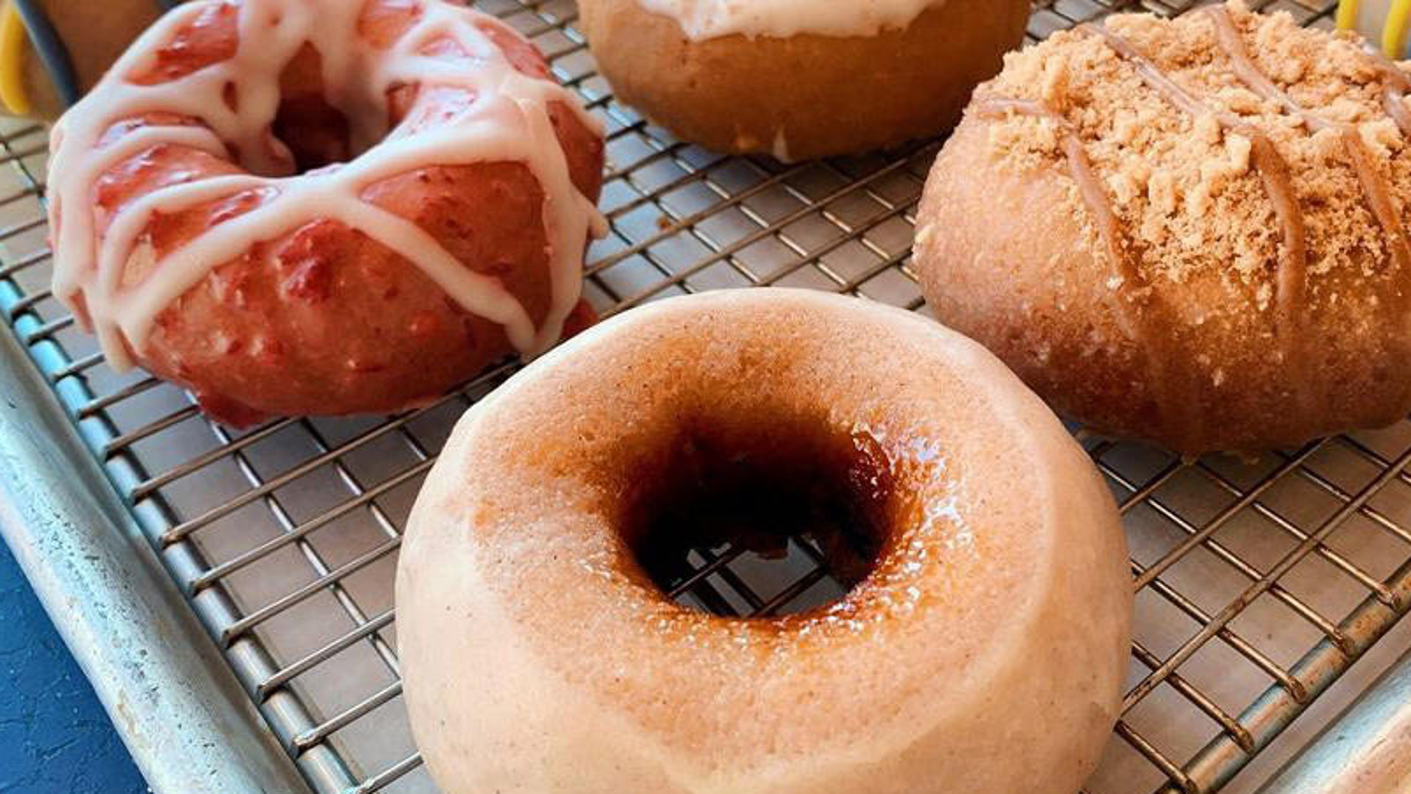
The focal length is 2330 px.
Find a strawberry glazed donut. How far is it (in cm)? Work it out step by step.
Position in the image: (326, 198)
Edge pixels: (53, 220), (597, 182)
Apparent span = √((597 − 53)² + (220 − 182)²) = 545 px
Physical span ≈ 8.9 cm
Depth = focal length × physical span / apparent span = 2330 × 8.9 / 545 = 38.0 cm
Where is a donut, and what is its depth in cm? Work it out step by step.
Position in the image: (787, 698)
Edge pixels: (402, 632), (1128, 606)
Apparent span = √((1128 − 402)² + (632 − 606)²) = 726 px
Physical span ≈ 9.8 cm
Depth = focal length × physical span / apparent span = 2330 × 9.8 / 726 = 31.5 cm
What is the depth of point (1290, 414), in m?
0.361
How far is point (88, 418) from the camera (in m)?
0.383
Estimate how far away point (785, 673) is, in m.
0.306
